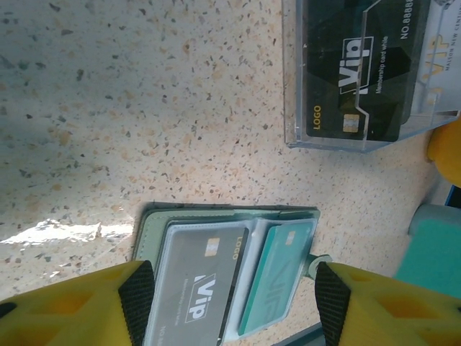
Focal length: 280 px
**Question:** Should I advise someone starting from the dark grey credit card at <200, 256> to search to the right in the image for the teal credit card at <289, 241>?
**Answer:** yes

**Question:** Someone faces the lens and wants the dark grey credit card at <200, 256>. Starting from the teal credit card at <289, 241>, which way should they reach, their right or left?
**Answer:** right

